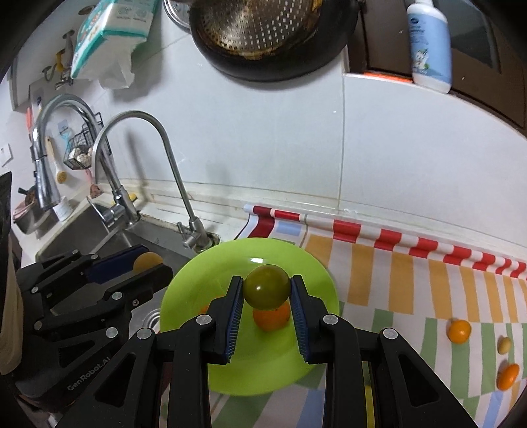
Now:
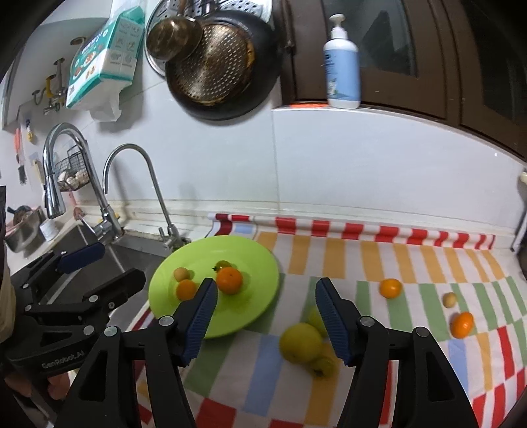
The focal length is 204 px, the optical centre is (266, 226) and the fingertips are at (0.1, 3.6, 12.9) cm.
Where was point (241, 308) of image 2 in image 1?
[285, 346]
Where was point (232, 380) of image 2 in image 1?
out of view
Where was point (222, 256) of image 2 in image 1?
[259, 265]
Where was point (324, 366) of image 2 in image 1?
out of view
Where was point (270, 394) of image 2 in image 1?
out of view
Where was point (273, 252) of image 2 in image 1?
[328, 267]
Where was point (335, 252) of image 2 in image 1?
[402, 273]
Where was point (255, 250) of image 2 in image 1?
[306, 265]
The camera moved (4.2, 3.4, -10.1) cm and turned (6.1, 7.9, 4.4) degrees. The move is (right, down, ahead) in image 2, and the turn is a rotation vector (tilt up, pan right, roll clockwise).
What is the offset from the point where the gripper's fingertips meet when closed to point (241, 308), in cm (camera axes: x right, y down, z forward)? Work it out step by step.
Match in image 1: (285, 346)
Lens distortion: too large to triangulate
Depth by eye ≈ 26.8 cm
Right of the camera ≈ -3.5 cm
Down from the camera ≈ 11.5 cm
Offset = (right, down, depth) − fingertips = (-3.5, 11.5, 26.8) − (0.1, 3.6, 12.9) = (-3.6, 7.9, 13.9) cm
If I closed now, would that point be between the fingertips? no
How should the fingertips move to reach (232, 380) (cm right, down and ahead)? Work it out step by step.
Match in image 1: out of view, so can't triangulate
Depth by eye ≈ 18.6 cm
Right of the camera ≈ -4.0 cm
Down from the camera ≈ 18.0 cm
Offset = (right, down, depth) − fingertips = (-4.0, 18.0, 18.6) − (0.1, 3.6, 12.9) = (-4.1, 14.4, 5.7) cm
If I closed now, would that point be between the fingertips? no
